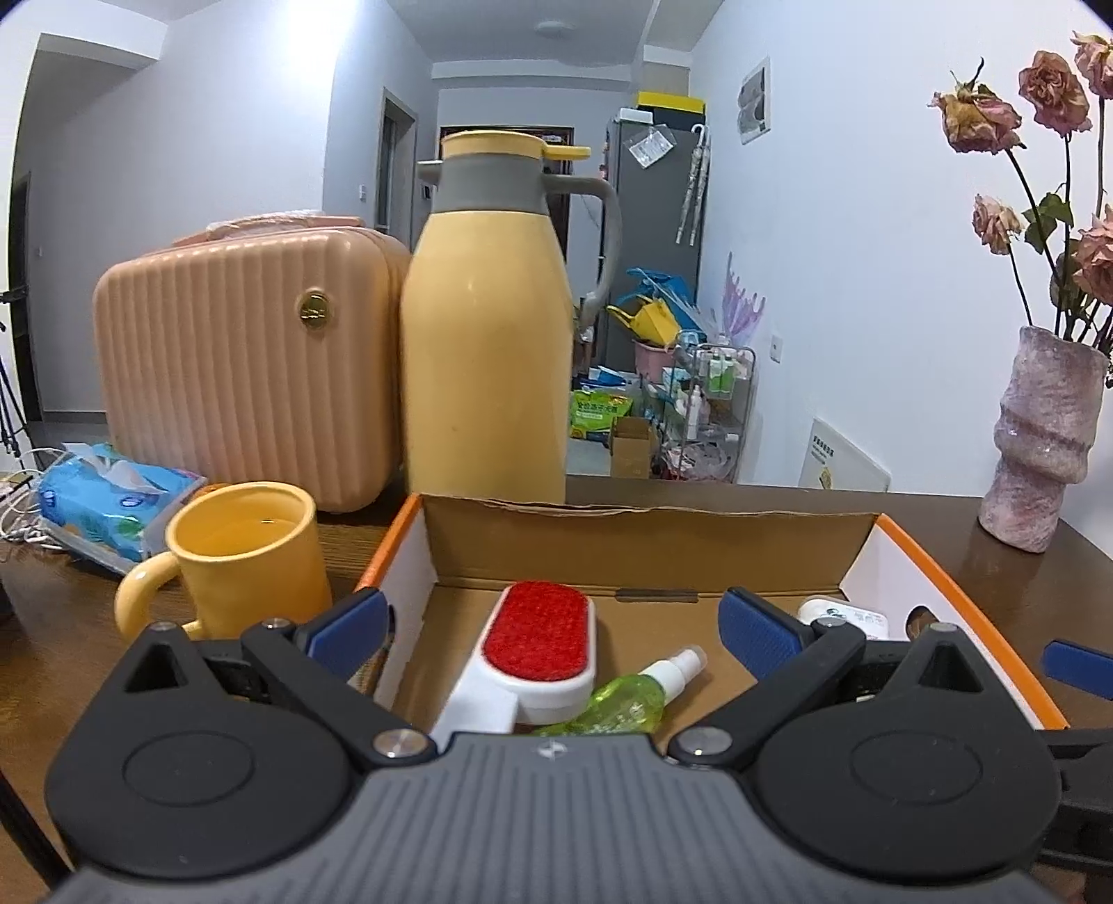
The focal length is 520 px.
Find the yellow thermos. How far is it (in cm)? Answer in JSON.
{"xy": [486, 334], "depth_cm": 35.8}
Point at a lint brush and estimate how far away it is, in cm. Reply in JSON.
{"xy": [538, 644], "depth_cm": 22.3}
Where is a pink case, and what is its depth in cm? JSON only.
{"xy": [243, 362], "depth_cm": 34.9}
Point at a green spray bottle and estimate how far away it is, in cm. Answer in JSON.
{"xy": [630, 699], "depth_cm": 22.4}
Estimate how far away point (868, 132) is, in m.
0.968
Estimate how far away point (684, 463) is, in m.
2.113
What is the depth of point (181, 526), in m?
0.254
